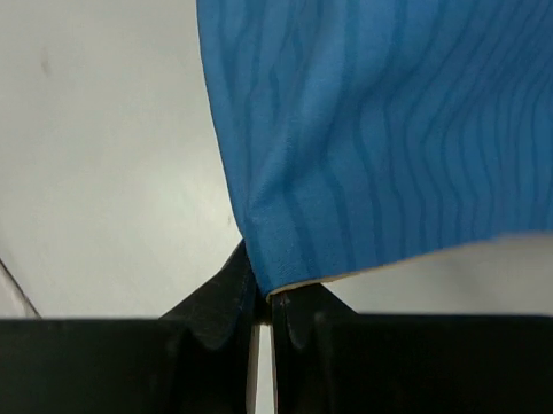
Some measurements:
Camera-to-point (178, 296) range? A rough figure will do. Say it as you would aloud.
thirty-three centimetres
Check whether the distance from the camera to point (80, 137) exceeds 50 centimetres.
no
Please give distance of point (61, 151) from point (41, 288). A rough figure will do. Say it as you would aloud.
eleven centimetres
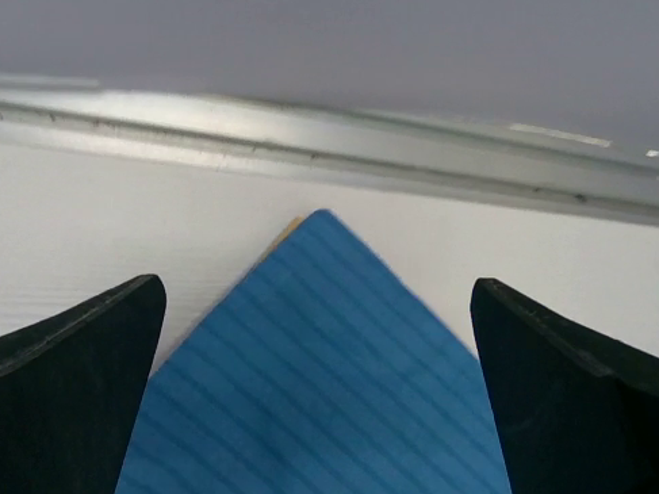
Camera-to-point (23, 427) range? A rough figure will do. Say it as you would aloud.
nine centimetres
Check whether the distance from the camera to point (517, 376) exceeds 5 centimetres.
yes
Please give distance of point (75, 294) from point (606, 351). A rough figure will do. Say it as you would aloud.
twenty-four centimetres
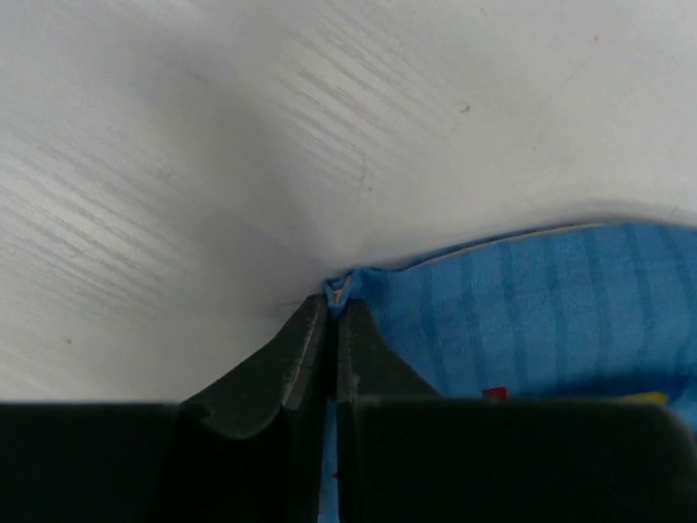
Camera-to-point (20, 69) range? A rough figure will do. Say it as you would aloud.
twelve centimetres
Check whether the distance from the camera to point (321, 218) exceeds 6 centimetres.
yes
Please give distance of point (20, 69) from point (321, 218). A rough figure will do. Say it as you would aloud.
eight centimetres
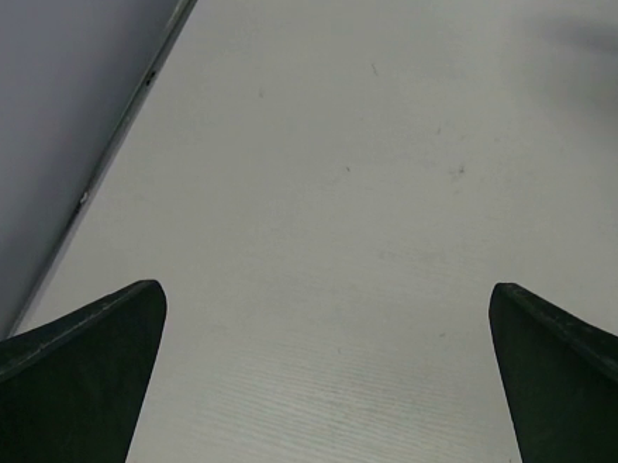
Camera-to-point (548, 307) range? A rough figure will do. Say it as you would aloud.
twelve centimetres
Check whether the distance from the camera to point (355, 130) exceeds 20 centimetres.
yes
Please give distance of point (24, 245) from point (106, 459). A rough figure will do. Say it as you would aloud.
thirty-eight centimetres
